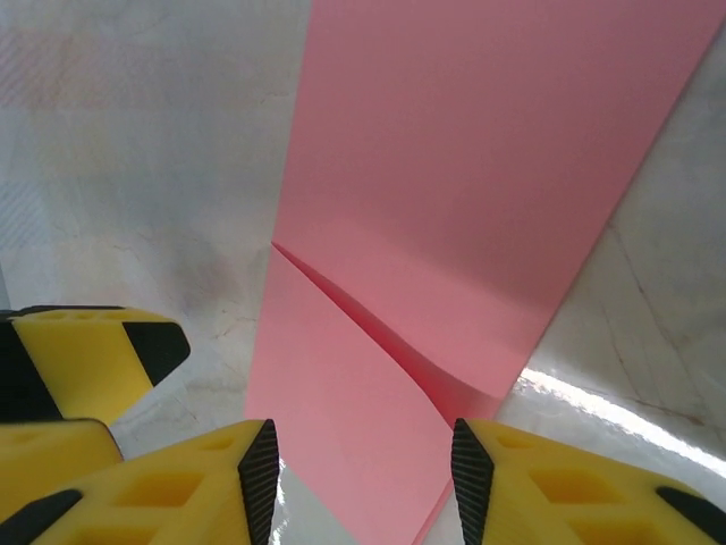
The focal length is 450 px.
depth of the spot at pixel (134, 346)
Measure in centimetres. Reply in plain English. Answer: The camera is separated from the spot at pixel (134, 346) by 17.4 cm.
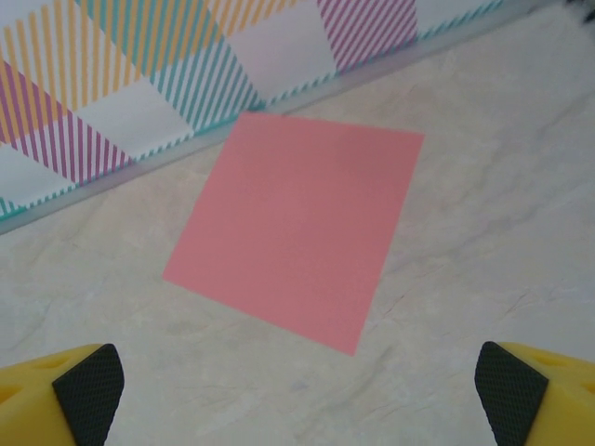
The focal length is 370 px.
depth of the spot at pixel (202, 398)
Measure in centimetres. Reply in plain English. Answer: The camera is separated from the spot at pixel (202, 398) by 29.2 cm.
